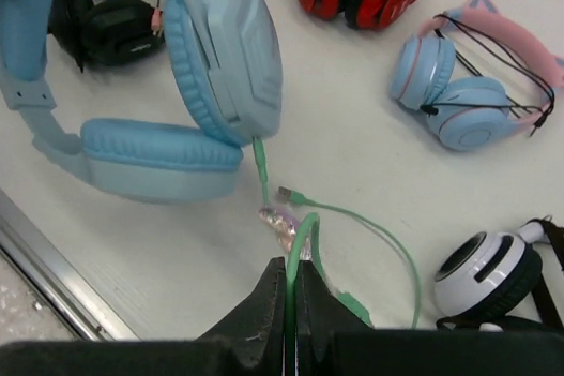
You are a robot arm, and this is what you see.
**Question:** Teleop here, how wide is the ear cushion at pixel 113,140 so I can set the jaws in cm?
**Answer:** 3.0 centimetres.

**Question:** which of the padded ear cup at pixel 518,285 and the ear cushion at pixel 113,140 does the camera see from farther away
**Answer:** The padded ear cup.

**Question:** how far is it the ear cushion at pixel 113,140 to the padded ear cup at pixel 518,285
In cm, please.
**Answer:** 32.8 centimetres.

